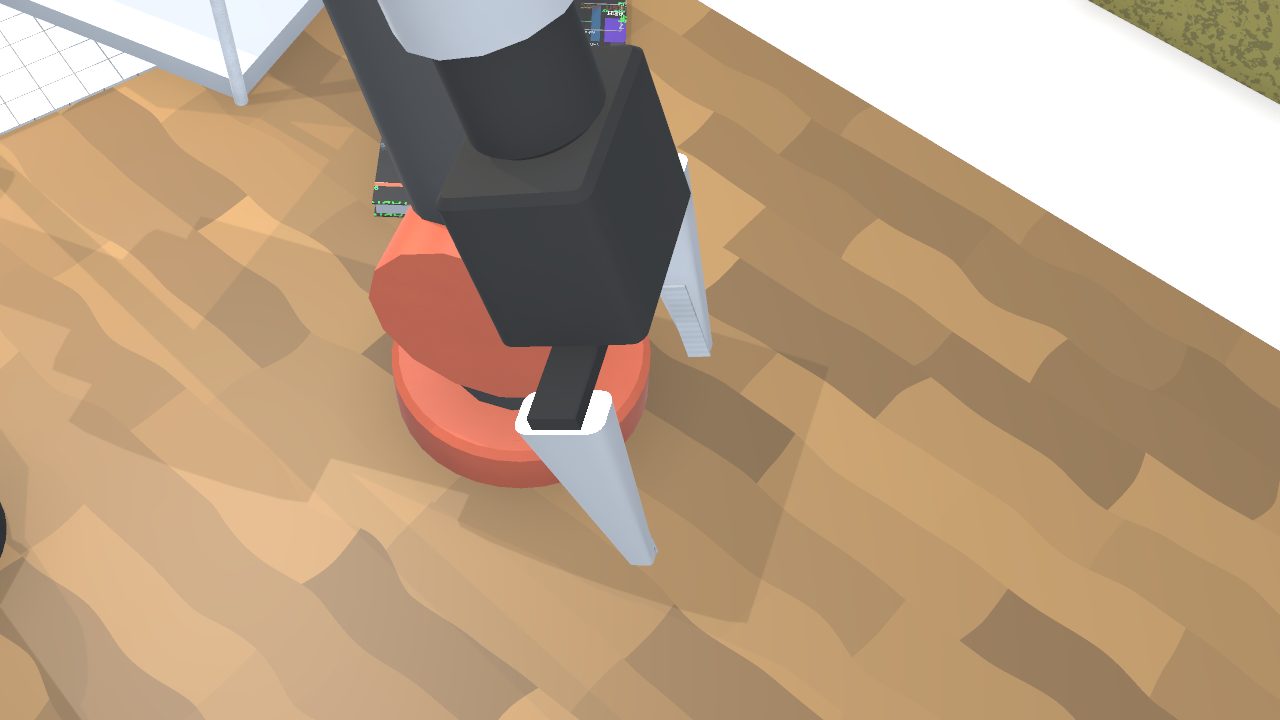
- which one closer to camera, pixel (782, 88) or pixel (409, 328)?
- pixel (409, 328)
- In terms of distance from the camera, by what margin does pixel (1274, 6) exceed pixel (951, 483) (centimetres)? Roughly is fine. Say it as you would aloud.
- ninety-six centimetres
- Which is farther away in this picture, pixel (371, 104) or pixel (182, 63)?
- pixel (182, 63)
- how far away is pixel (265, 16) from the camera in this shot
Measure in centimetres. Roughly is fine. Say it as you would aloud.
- one hundred centimetres
